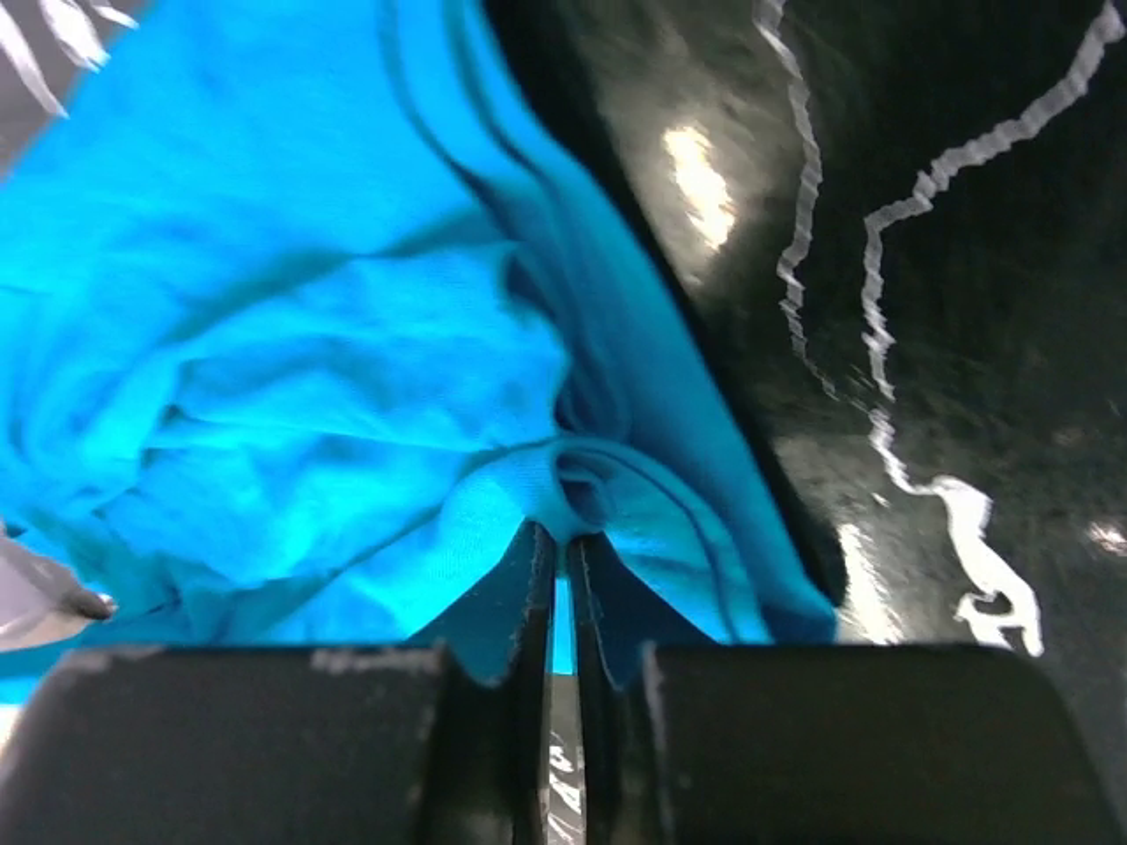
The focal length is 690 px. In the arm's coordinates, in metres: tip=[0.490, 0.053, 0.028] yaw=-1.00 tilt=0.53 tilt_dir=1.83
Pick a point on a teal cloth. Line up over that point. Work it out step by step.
Teal cloth: pixel (335, 330)
Where the gripper would land: (587, 485)
Gap right in the picture ≈ -0.059 m
Gap up in the picture ≈ 0.028 m
Picture right, in the arm's axes = (cos(yaw), sin(yaw)) = (cos(-1.00), sin(-1.00)) = (0.540, -0.841)
Picture up, in the arm's axes = (-sin(yaw), cos(yaw)) = (0.841, 0.540)
Move = gap right · picture right + gap up · picture up = -0.059 · (0.540, -0.841) + 0.028 · (0.841, 0.540) = (-0.008, 0.065) m
Target = tip + move = (0.490, 0.053) + (-0.008, 0.065) = (0.482, 0.118) m
Distance to move = √((-0.008)² + 0.065²) = 0.065 m
Lined up to begin with (within 0.02 m)? 0.065 ≥ 0.02, so no
